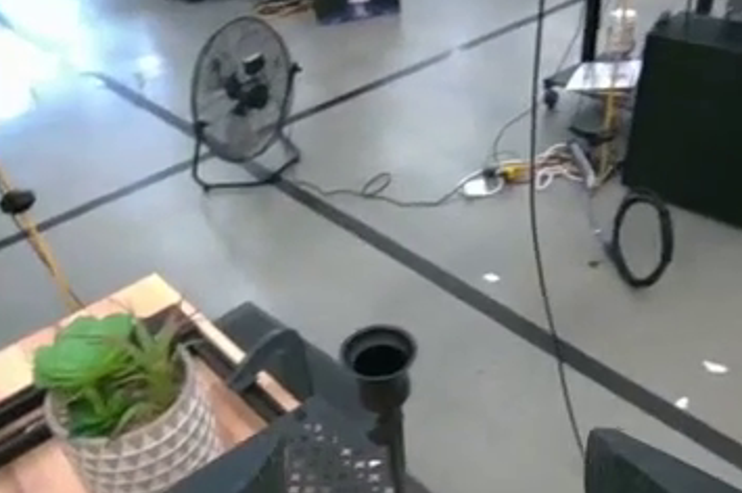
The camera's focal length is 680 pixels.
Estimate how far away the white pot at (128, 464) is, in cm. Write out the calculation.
Physical size: about 12.2 cm
Edges: (72, 461), (207, 399)
Size in pixels = sqrt((207 - 72)^2 + (461 - 399)^2) = 149 px
Depth = focal length * physical size / size in pixels = 680 * 12.2 / 149 = 55.7 cm
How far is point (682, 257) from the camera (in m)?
2.29
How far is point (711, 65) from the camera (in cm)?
213.3
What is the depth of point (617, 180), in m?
2.65
